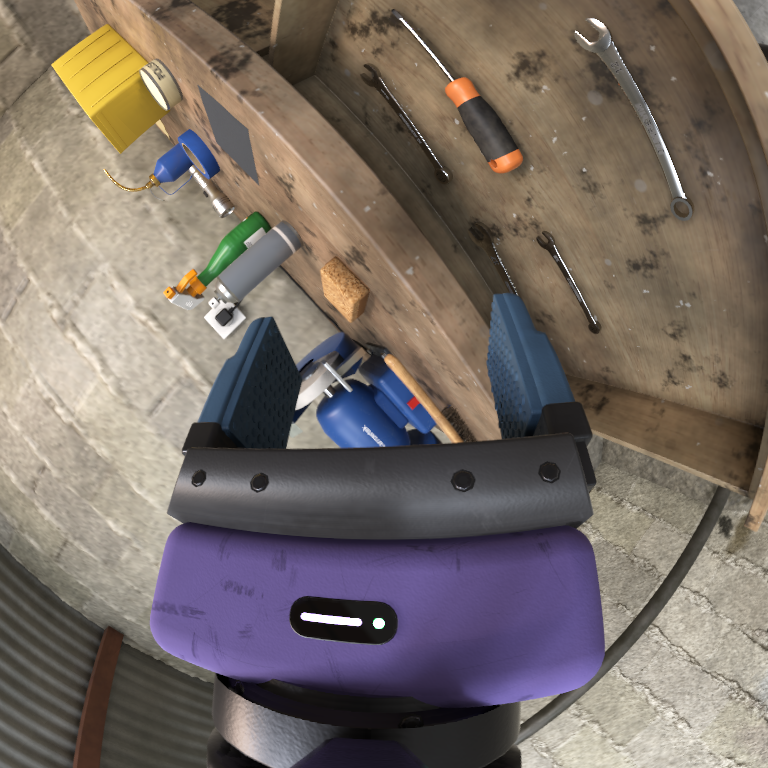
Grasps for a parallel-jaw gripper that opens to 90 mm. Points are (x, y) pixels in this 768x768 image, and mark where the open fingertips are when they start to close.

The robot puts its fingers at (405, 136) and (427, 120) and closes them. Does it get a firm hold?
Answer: Yes

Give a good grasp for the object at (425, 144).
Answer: [[401, 133], [424, 116]]

